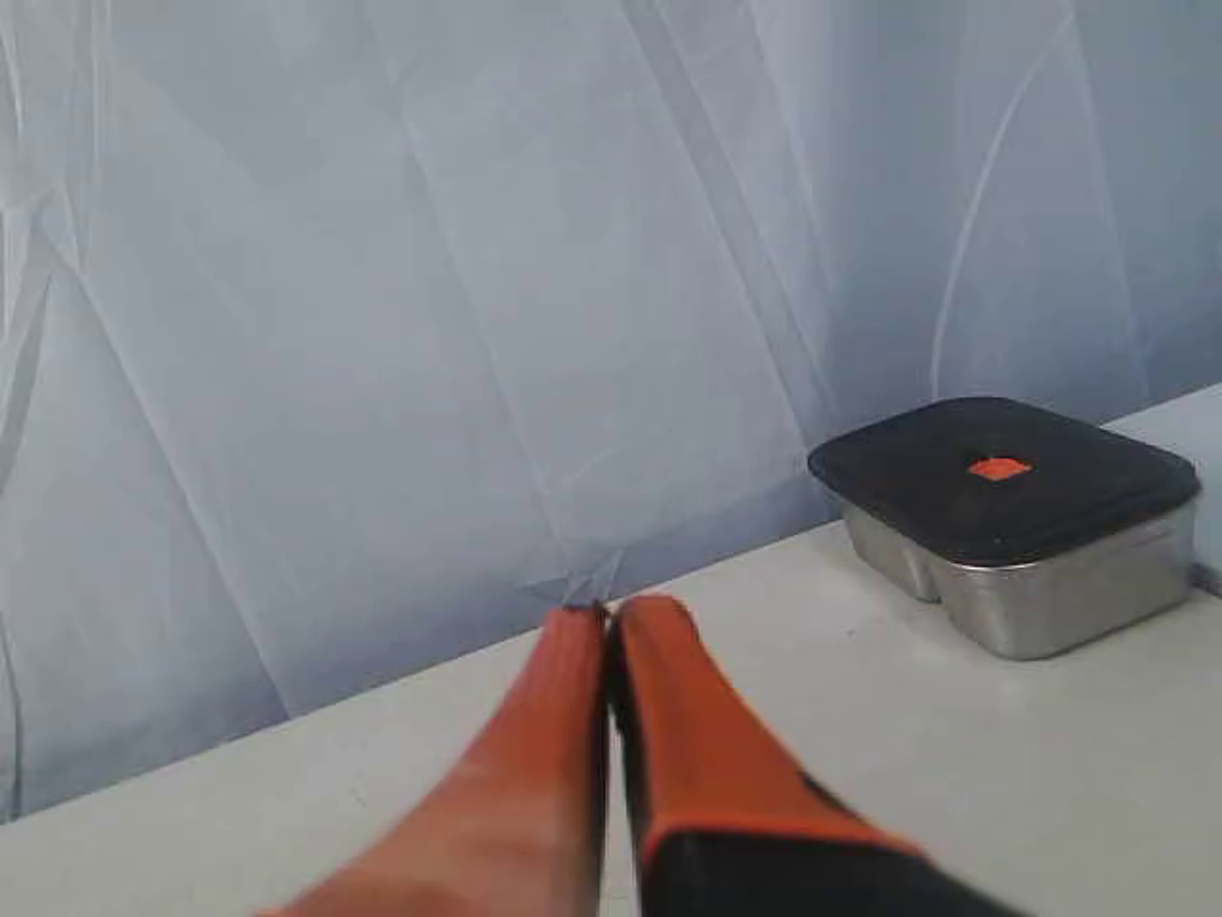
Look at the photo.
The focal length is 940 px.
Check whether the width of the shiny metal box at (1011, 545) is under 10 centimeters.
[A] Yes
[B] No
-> B
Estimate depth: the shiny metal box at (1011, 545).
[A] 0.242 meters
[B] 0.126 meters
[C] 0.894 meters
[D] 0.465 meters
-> D
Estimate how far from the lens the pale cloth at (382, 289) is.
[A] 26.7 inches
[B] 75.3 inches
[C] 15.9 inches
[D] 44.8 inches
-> A
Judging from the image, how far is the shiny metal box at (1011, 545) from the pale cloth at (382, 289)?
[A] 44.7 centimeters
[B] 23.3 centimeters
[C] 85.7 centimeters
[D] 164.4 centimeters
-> A
